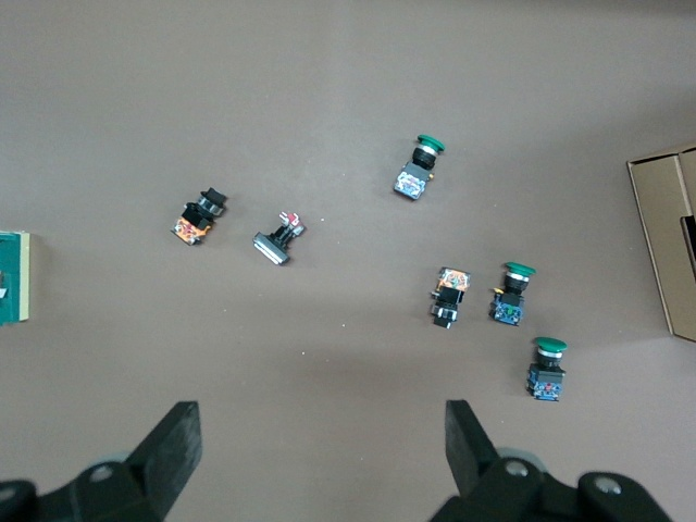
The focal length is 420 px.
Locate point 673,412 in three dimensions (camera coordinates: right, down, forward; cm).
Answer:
(44.0, 20.4, 56.8)

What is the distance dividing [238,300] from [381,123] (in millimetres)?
303

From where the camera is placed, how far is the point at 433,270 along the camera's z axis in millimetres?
562

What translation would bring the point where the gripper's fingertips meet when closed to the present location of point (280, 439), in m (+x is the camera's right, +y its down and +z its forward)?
(-0.087, 0.187, 0.420)

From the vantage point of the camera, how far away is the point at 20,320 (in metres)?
0.562

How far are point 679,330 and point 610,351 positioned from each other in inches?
3.42

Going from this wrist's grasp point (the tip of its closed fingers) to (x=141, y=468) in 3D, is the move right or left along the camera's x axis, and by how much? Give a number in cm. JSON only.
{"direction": "left", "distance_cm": 4.6}

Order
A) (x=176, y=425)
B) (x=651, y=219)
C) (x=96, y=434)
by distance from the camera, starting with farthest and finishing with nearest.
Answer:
(x=96, y=434) → (x=651, y=219) → (x=176, y=425)

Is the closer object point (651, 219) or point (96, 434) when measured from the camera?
point (651, 219)

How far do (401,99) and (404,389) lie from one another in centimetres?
38.7

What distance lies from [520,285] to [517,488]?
0.480m

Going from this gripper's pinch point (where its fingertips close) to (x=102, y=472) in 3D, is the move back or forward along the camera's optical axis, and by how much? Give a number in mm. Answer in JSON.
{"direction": "back", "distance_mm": 58}

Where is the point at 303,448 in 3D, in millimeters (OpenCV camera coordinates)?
(-65, 259, 584)

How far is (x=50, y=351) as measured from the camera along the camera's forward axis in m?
0.582

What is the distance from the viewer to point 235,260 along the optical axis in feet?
1.860

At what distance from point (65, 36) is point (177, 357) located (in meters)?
0.453

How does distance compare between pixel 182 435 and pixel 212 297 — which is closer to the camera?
pixel 182 435

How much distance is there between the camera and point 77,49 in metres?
0.553

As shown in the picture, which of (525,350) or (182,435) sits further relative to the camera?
(525,350)

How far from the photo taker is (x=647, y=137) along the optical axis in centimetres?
54.4

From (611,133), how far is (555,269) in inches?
7.52

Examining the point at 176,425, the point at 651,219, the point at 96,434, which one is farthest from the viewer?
the point at 96,434

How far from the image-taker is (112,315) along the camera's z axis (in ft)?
1.889

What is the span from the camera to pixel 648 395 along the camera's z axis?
0.567 m

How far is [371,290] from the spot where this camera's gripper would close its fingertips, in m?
0.404

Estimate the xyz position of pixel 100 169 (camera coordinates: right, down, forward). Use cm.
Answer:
(-33.7, -12.6, 56.2)

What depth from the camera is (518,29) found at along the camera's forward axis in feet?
1.765
